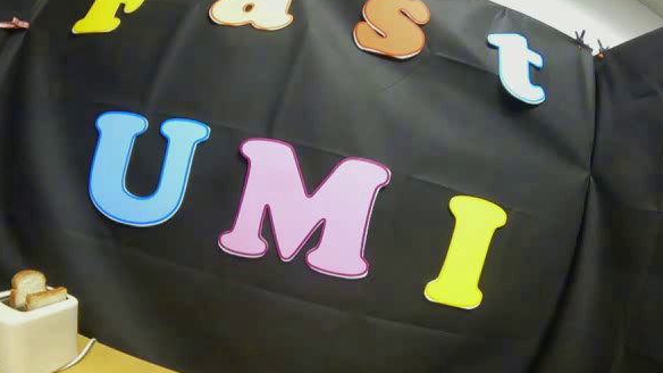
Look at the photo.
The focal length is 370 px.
For this image, determine the depth of the white toaster at [27, 337].
Somewhere near 422 mm.
Where along the depth axis is the point at [168, 69], counting from the camera?
Maybe 878 mm.
Please determine how far apart the white toaster at [27, 337] and the point at [92, 311] are.
About 361 mm, straight-line.
Estimate depth: the point at [194, 77].
The depth is 875 mm.
Could you check if the point at [92, 311] is closer to the camera than 300 mm?
nope
Tell which is farther away: the point at [494, 134] or the point at [142, 344].
The point at [494, 134] sits farther back.
Distance of the point at [329, 329] from the lens?
773 mm or so.
